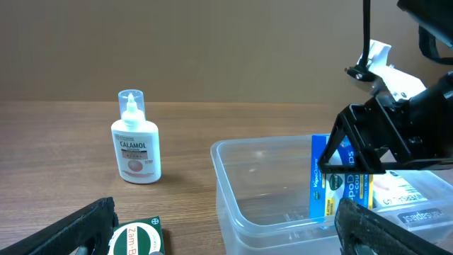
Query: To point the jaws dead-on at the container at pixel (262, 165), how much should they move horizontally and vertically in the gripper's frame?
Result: right: 5.0 centimetres; down: 12.0 centimetres
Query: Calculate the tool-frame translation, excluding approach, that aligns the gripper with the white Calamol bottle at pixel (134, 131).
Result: left: 11.8 centimetres; down: 6.1 centimetres
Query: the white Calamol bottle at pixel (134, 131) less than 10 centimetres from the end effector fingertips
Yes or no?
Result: no
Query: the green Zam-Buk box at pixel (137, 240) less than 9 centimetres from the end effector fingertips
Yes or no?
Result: no
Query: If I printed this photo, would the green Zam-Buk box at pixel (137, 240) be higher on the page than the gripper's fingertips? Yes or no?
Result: no
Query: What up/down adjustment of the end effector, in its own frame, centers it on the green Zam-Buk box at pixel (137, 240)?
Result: down: 13.6 centimetres
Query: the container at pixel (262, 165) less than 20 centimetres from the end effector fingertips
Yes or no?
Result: no
